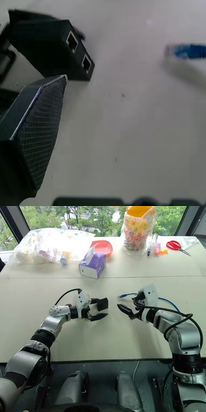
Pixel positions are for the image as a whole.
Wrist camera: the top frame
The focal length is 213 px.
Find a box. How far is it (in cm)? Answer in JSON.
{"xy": [54, 47], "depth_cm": 14.8}
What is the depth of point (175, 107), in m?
0.150
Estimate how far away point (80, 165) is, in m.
0.141
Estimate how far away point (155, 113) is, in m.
0.152
